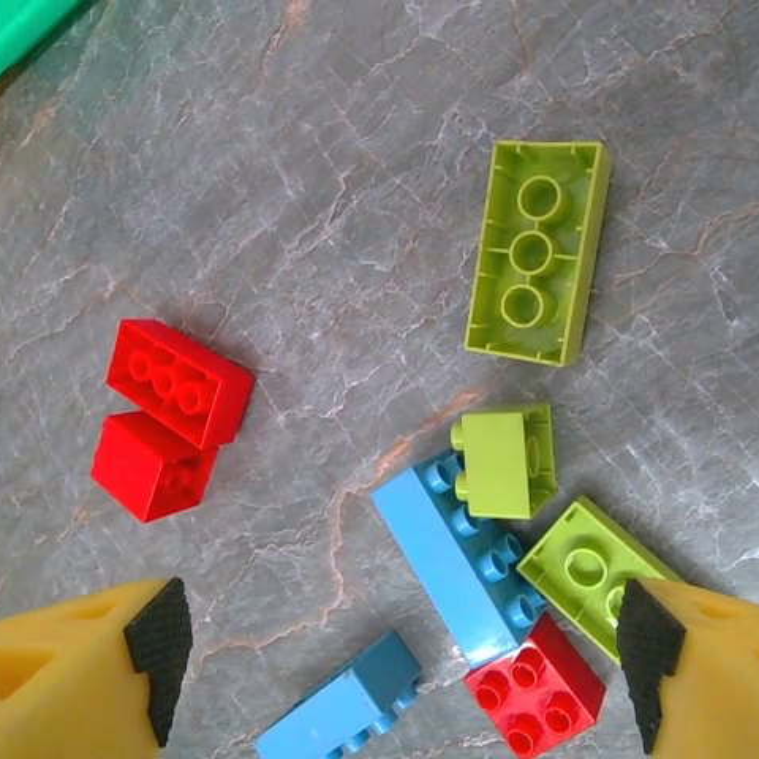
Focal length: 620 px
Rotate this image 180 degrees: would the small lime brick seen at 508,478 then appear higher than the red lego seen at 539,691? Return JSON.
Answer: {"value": "no"}
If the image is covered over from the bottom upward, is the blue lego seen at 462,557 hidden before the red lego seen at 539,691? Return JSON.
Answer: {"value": "no"}
